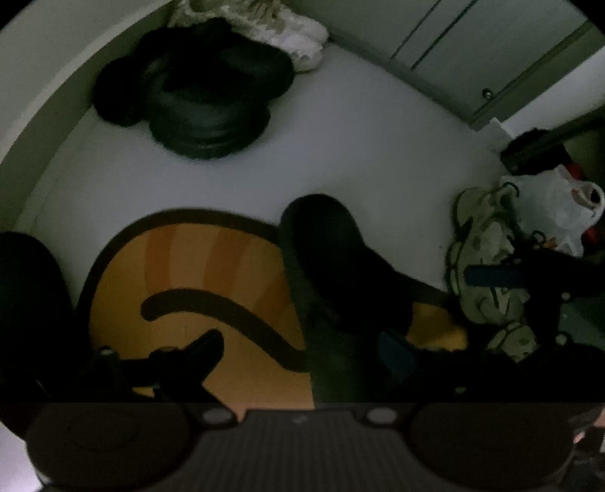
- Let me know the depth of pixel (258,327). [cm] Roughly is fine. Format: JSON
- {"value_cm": 26}
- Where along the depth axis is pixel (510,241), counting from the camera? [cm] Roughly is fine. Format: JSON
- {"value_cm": 33}
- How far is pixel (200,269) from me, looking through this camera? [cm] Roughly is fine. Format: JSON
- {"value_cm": 26}
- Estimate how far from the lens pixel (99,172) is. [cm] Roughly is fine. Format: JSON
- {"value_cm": 25}
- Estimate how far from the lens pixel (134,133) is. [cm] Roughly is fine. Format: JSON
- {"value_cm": 27}
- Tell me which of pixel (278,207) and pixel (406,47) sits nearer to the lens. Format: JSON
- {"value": "pixel (278,207)"}
